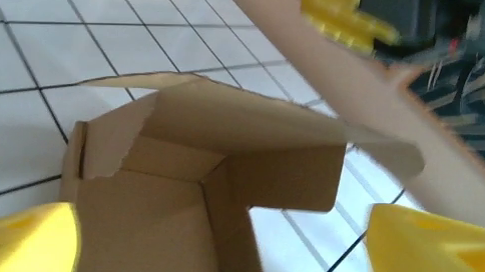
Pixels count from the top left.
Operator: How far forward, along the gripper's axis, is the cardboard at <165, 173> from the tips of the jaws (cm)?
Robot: ~23.9 centimeters
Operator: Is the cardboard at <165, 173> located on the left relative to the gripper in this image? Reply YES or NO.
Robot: YES
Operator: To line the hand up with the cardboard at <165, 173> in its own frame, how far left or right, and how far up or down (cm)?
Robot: 5.0 centimeters left; 18.6 centimeters down
